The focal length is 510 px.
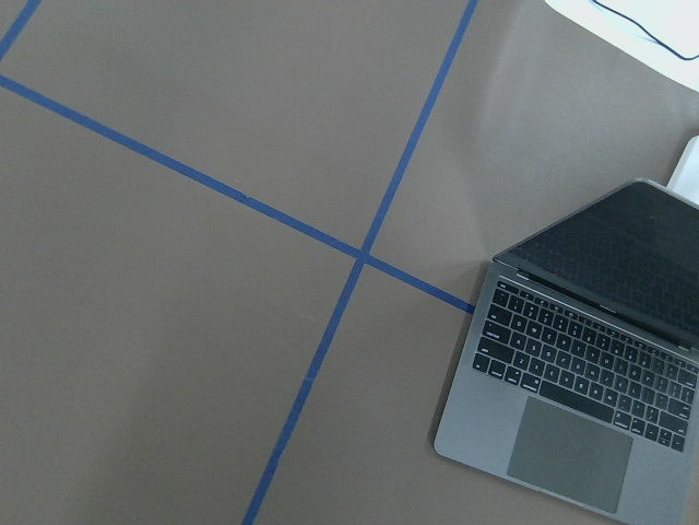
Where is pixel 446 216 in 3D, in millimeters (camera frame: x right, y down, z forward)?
(106, -53, 554)

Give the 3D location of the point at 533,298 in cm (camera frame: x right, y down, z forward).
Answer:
(20.0, 3.6, 55.2)

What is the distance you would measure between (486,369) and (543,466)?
116 millimetres

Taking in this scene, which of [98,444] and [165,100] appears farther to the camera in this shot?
[165,100]

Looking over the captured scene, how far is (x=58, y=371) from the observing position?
459mm

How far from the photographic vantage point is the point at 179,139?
0.511 meters

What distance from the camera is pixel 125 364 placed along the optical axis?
0.471 m

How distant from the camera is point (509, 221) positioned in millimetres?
567

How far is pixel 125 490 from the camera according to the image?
45.5 cm

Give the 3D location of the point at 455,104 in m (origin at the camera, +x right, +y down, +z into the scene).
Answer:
(0.121, -0.182, 0.576)

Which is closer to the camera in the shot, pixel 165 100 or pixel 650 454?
pixel 165 100

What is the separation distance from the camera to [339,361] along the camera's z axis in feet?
1.669

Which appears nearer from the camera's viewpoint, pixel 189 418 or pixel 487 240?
pixel 189 418

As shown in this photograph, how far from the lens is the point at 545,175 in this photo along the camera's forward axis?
0.585m

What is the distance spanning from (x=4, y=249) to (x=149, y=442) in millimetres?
221

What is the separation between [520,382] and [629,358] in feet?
0.446

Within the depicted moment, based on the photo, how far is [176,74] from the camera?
1.708ft

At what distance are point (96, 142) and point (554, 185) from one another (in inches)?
19.39

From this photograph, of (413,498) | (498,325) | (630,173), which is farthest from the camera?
(630,173)

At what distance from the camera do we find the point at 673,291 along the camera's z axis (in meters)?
0.493

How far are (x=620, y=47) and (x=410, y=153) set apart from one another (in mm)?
322

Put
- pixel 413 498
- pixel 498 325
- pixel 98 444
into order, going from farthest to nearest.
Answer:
pixel 498 325 > pixel 413 498 > pixel 98 444

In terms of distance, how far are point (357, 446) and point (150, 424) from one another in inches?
7.77
